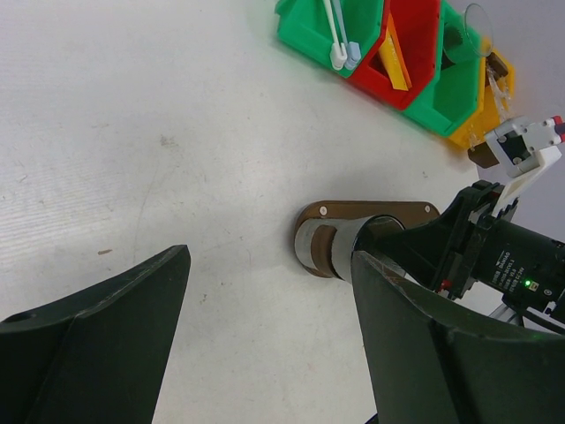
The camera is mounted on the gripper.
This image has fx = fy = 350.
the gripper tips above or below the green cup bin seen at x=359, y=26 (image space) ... below
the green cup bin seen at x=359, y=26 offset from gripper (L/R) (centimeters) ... right: 11
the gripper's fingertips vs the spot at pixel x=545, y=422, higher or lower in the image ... higher
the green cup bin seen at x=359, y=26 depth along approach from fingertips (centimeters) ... 43
